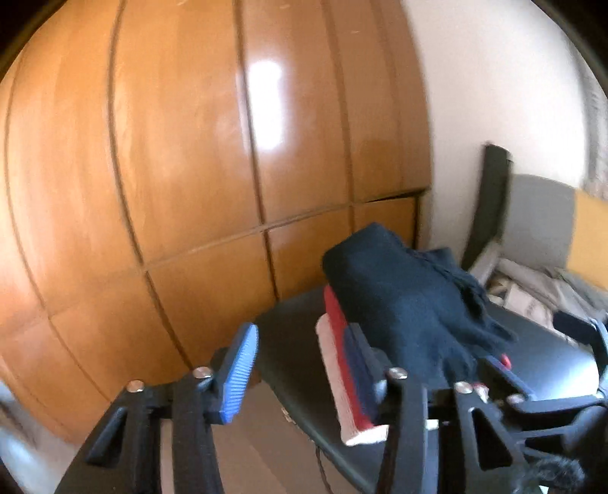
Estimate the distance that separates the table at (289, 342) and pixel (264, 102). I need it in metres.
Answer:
0.608 m
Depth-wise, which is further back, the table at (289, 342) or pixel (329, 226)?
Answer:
Pixel (329, 226)
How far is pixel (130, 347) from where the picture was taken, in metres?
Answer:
0.499 m
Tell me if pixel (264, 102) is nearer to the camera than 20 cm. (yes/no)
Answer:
No
